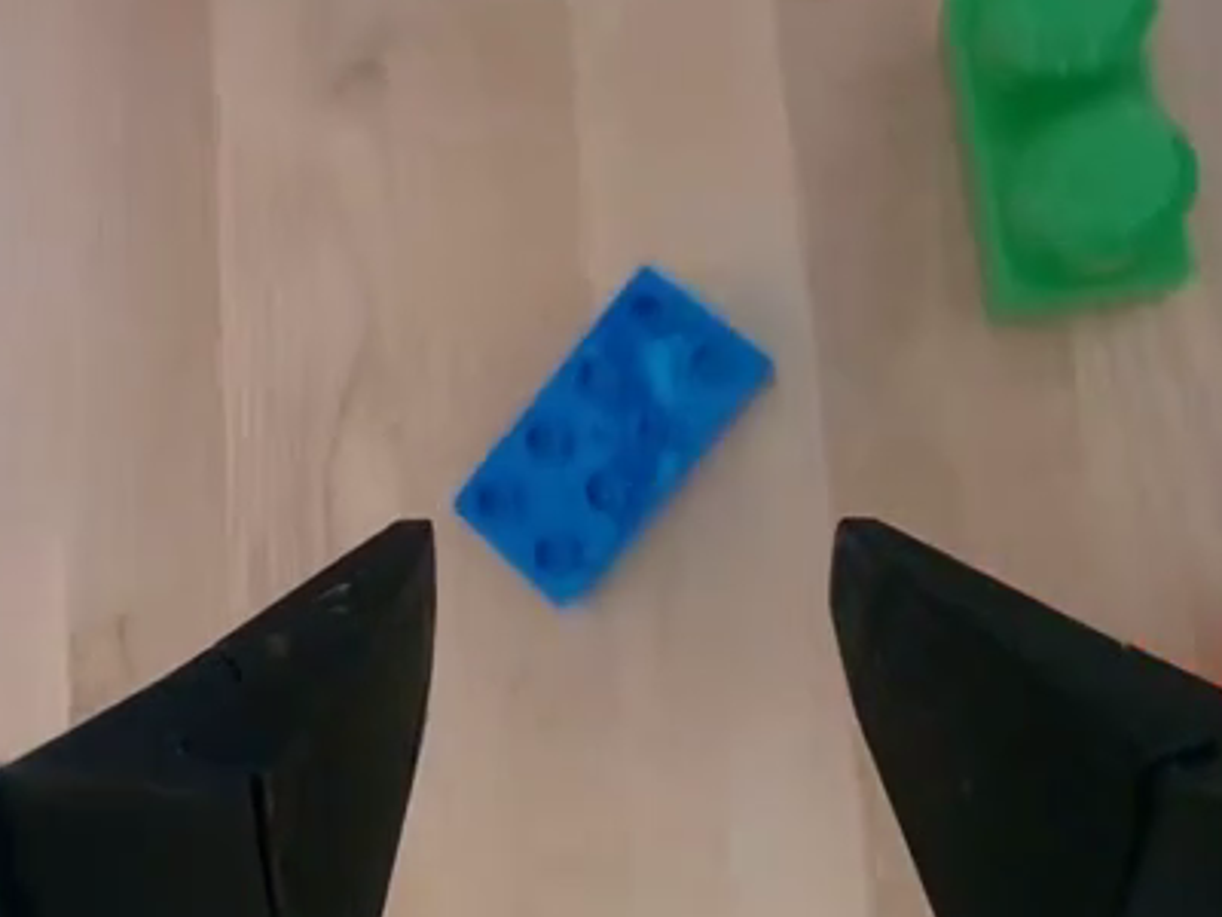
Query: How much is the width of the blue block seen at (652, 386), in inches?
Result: Around 1.2 inches across.
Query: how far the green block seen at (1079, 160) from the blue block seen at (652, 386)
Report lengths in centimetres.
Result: Straight line: 7.9 centimetres.
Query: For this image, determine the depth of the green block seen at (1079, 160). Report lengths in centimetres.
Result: Roughly 15.3 centimetres.
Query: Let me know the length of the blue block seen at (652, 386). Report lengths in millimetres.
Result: Roughly 60 millimetres.
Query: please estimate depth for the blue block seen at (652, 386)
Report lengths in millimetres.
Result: Maybe 186 millimetres.
